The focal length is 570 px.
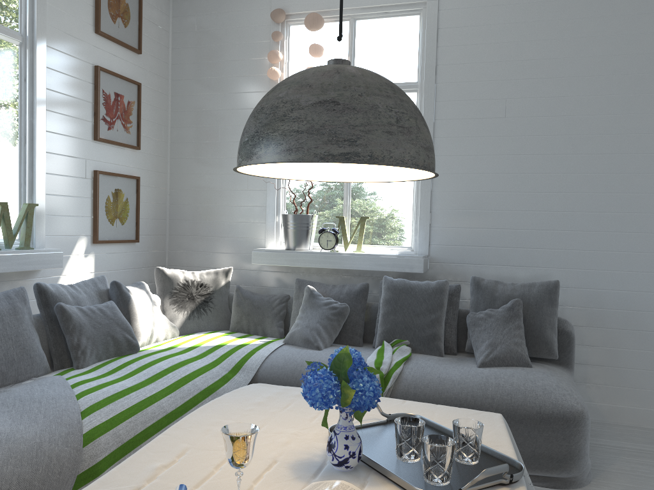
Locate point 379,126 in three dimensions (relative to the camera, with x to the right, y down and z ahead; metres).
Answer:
(0.13, -0.32, 1.42)

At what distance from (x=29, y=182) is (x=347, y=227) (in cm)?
250

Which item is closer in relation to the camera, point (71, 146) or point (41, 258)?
point (41, 258)

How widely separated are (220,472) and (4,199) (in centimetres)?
298

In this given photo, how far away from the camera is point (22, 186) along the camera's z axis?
388 cm

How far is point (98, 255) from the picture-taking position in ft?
14.9

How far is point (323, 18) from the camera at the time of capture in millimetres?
4978

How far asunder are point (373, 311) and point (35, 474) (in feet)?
9.07

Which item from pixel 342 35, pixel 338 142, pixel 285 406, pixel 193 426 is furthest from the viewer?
pixel 285 406

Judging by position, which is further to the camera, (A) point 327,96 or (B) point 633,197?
(B) point 633,197

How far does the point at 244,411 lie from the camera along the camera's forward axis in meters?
2.17

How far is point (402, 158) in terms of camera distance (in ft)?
4.73

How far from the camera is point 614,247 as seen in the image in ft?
14.2

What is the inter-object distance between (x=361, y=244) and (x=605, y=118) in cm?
212

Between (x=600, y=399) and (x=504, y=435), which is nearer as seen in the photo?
(x=504, y=435)

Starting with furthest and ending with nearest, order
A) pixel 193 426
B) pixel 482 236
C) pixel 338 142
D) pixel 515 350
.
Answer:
pixel 482 236
pixel 515 350
pixel 193 426
pixel 338 142

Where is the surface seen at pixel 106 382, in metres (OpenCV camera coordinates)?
(-1.21, 0.70, 3.11)

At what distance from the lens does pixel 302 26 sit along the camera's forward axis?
200 inches

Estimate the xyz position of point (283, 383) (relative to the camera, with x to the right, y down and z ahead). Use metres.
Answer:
(-0.29, 0.84, 3.70)

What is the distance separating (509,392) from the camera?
3.37m

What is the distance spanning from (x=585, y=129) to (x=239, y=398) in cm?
347

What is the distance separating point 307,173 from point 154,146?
3684 millimetres

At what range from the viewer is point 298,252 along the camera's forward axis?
15.7 ft
